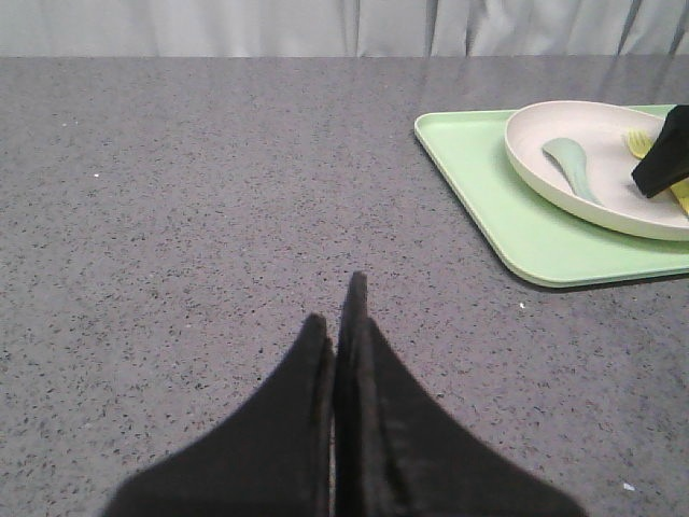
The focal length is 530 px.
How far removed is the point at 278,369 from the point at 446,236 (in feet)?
1.11

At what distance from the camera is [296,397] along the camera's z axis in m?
0.08

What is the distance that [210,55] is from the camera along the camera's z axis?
691 millimetres

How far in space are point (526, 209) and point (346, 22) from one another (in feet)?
1.28

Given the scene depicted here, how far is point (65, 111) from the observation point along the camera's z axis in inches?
21.17

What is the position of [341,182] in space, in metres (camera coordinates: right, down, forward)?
(-0.003, -0.047, 0.473)

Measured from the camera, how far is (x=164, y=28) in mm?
656

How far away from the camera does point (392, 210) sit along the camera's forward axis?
443 millimetres

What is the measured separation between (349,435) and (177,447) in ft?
0.68

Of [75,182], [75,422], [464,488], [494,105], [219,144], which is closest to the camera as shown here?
[464,488]

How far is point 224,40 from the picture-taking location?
68.5 cm

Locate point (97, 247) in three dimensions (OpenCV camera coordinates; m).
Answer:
(-0.178, 0.009, 0.381)

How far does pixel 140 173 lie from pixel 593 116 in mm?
468

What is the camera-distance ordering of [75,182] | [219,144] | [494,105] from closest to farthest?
[75,182] < [219,144] < [494,105]

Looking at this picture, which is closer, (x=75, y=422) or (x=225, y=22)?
(x=75, y=422)

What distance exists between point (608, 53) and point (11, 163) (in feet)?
2.67

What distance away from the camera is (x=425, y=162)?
0.51m

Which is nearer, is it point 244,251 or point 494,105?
point 244,251

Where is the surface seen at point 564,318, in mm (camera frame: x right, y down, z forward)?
(148, 56, 358)

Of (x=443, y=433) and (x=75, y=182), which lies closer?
(x=443, y=433)

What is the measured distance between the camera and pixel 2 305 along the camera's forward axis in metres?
0.33

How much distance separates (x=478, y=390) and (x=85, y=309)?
24.6 centimetres

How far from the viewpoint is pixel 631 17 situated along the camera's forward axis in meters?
0.79
